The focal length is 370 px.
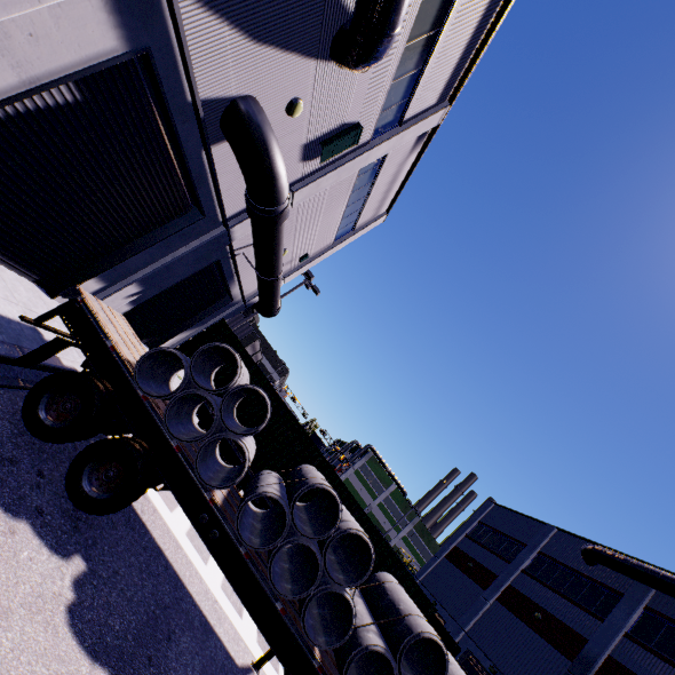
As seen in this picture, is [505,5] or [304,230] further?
[304,230]

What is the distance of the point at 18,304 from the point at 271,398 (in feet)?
24.8

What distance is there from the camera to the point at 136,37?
5.31m

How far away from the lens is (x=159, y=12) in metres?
5.22

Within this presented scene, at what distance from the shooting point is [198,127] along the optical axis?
24.5 feet

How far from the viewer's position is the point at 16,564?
3920mm

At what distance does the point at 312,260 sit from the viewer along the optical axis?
2028cm

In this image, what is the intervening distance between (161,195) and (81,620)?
8.38 meters

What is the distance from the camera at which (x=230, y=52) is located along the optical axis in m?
6.48

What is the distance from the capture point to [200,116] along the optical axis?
6.94m

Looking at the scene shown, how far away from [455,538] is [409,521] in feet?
149

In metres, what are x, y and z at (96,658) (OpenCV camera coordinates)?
(-2.67, 3.55, 4.11)

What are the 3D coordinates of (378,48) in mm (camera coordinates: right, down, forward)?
(810, -5798, 7218)

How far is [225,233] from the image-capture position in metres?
11.6

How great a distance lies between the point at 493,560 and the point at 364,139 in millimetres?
31948

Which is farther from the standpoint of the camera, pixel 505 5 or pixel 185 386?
pixel 505 5

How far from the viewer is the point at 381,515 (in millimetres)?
75124

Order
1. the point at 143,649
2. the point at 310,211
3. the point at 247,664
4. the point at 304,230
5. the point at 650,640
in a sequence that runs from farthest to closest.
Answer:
the point at 650,640, the point at 304,230, the point at 310,211, the point at 247,664, the point at 143,649

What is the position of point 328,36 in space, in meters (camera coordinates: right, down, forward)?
(-0.19, -6.38, 7.59)

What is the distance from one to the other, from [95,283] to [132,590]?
303 inches

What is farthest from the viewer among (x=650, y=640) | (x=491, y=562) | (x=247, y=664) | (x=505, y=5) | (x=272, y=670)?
(x=491, y=562)

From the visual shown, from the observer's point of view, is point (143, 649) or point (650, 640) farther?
point (650, 640)

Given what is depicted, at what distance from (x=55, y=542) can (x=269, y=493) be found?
2.78m
